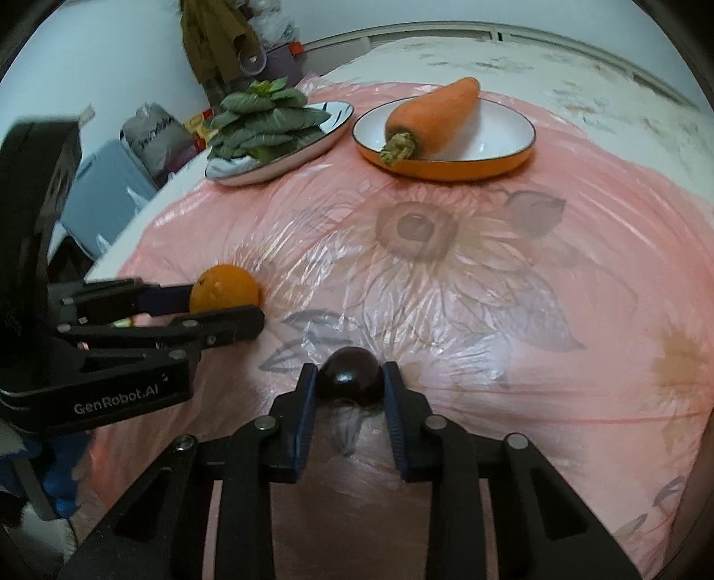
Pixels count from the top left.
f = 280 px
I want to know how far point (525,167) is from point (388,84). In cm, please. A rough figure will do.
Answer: 25
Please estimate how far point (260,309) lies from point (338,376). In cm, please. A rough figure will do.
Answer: 6
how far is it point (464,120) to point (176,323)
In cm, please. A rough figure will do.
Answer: 25
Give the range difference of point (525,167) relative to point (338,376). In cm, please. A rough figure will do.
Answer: 6
